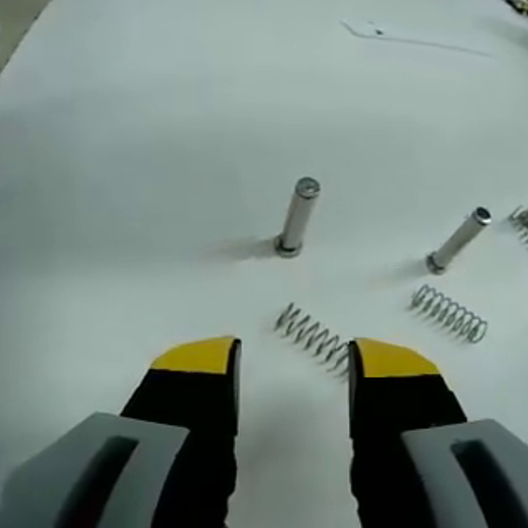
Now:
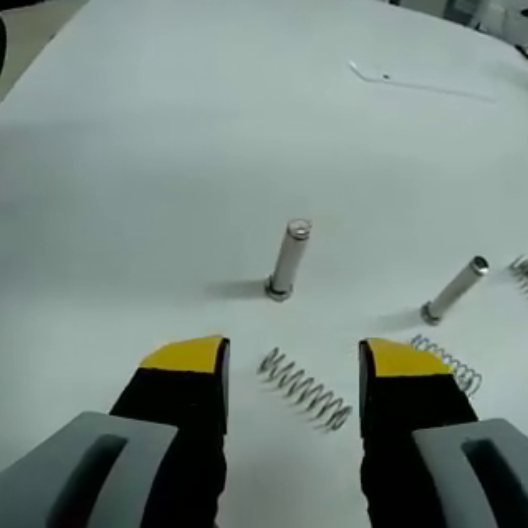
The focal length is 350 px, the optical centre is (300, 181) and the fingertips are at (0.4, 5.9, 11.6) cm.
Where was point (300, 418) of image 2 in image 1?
[320, 368]
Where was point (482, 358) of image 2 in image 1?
[487, 306]
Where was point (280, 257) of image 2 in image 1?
[289, 216]
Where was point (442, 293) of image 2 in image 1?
[446, 244]
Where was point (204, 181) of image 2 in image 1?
[205, 146]
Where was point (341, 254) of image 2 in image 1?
[346, 209]
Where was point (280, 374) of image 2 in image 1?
[297, 328]
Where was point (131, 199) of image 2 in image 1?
[133, 171]
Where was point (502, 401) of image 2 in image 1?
[506, 345]
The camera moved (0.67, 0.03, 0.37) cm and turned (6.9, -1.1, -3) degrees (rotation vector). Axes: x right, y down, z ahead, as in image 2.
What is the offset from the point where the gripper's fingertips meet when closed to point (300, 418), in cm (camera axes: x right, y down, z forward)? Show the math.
Same point in image 1: (320, 368)
Lens distortion: too large to triangulate
Estimated depth ≈ 14.7 cm
Right of the camera ≈ 0.0 cm
Down from the camera ≈ 11.9 cm
Offset = (right, down, depth) - fingertips = (0.0, 11.9, 14.7) - (0.4, 5.9, 11.6) = (-0.4, 6.0, 3.1) cm
Between the fingers? no
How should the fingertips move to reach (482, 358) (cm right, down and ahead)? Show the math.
Same point in image 1: (487, 306)
Lens distortion: too large to triangulate
Estimated depth ≈ 18.7 cm
Right of the camera ≈ 12.0 cm
Down from the camera ≈ 11.7 cm
Offset = (right, down, depth) - fingertips = (12.0, 11.7, 18.7) - (0.4, 5.9, 11.6) = (11.6, 5.8, 7.1) cm
Between the fingers? no
